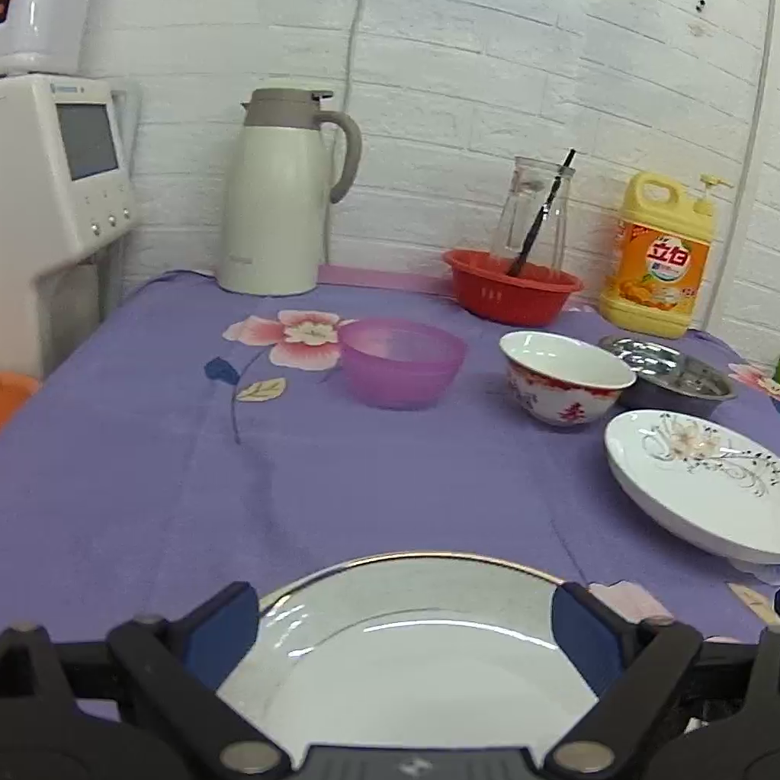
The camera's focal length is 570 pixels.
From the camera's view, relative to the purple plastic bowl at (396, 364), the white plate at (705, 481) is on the right.
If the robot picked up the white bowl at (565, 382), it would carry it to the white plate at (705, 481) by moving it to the right in the frame.
